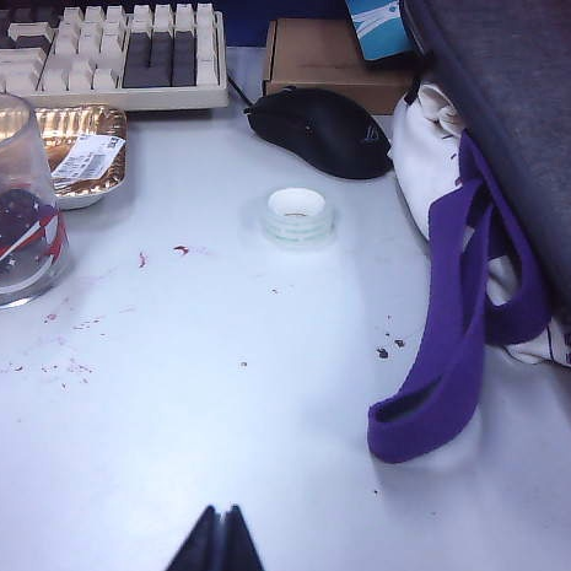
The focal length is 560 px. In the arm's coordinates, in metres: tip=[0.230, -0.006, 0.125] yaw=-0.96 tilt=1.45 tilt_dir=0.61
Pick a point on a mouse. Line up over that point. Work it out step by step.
Mouse: pixel (322, 129)
Where the gripper would land: below the image
Offset right in the image ~ 0.037 m
Offset up in the image ~ 0.343 m
Image right, in the arm's axes = (cos(yaw), sin(yaw)) = (cos(-0.96), sin(-0.96)) = (0.574, -0.819)
Image up, in the arm's axes = (-sin(yaw), cos(yaw)) = (0.819, 0.574)
Move = offset right * image right + offset up * image up = 0.037 * (0.574, -0.819) + 0.343 * (0.819, 0.574) = (0.302, 0.167) m
New position = tip + move = (0.230, -0.006) + (0.302, 0.167) = (0.532, 0.161) m
Distance to move = sqrt(0.302**2 + 0.167**2) = 0.345 m
Lined up before the move (within 0.02 m)? 0.345 >= 0.02, so no
